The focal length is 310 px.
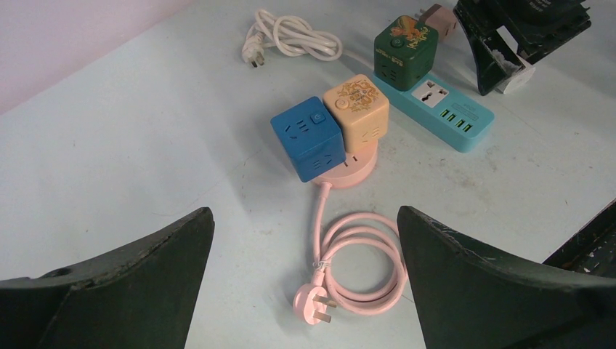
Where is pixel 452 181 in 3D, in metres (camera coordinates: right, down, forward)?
(0.166, 0.007, 0.362)

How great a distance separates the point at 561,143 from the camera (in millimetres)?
360

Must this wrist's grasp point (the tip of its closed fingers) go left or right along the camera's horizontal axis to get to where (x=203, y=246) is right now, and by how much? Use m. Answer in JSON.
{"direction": "left", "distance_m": 0.043}

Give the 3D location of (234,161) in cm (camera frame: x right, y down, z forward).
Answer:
(-10.4, -2.0, 42.7)

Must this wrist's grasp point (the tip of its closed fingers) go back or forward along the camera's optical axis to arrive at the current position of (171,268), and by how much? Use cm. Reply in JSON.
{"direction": "back", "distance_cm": 4.6}

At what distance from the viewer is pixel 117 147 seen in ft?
1.56

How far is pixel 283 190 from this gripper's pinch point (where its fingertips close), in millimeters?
247

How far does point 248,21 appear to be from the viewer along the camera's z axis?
560mm

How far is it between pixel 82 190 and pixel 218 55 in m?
0.30

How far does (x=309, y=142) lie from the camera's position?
12.38 inches

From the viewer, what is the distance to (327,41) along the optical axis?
456 mm

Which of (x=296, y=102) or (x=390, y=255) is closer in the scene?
(x=390, y=255)

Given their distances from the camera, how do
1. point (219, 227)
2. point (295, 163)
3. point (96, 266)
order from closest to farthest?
point (96, 266)
point (295, 163)
point (219, 227)

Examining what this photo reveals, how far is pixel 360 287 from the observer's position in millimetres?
327

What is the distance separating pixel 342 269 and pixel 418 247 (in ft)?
0.75

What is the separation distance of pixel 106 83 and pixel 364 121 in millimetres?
489

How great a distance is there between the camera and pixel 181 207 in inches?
16.11

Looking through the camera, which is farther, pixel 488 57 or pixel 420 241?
pixel 488 57

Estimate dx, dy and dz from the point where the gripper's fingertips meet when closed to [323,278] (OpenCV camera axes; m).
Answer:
(0.017, 0.092, 0.183)

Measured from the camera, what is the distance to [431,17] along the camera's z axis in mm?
450

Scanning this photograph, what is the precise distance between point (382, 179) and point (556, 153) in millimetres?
200

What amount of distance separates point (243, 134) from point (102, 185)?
21.9 cm

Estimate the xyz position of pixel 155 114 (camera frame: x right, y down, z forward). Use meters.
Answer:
(-0.245, -0.097, 0.494)

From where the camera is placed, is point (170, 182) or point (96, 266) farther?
point (170, 182)

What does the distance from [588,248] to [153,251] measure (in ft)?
1.28

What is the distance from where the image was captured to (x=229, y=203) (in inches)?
15.73

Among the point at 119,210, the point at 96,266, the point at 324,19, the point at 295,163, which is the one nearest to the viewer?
the point at 96,266
